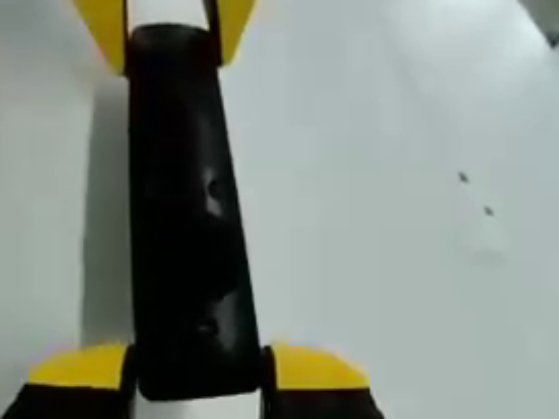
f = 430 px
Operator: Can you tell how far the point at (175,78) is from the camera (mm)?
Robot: 145 millimetres
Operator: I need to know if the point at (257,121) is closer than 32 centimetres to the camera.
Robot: Yes
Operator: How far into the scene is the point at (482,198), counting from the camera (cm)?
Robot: 30.8 centimetres
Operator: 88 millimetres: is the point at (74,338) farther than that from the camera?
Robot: Yes
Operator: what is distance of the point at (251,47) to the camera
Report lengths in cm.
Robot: 24.3 centimetres
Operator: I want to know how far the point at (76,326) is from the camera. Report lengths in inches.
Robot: 5.5 inches
